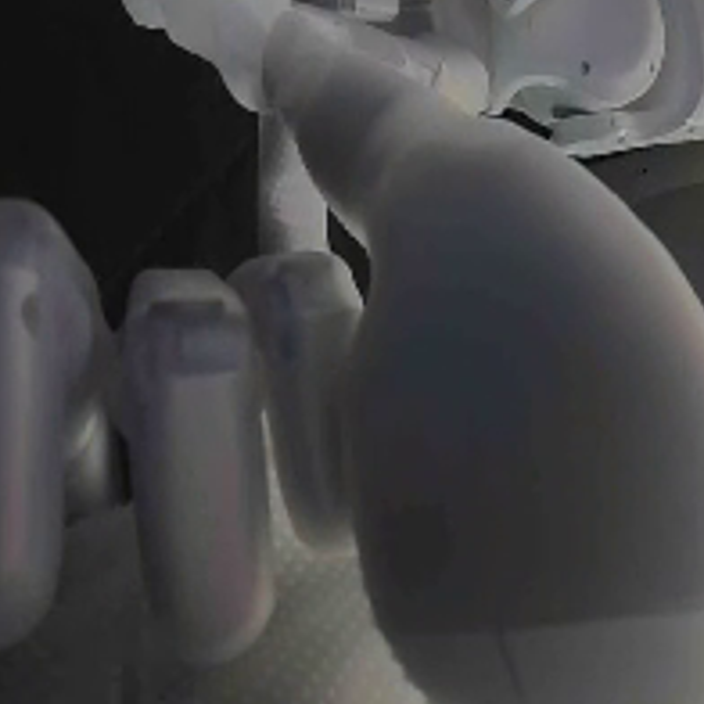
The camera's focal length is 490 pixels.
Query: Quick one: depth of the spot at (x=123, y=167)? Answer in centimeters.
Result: Around 62.0 cm.
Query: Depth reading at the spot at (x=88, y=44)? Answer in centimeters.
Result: Around 55.3 cm.
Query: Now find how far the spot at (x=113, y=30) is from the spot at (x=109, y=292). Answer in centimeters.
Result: Around 31.0 cm.
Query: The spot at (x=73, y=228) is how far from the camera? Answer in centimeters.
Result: Around 54.9 cm.
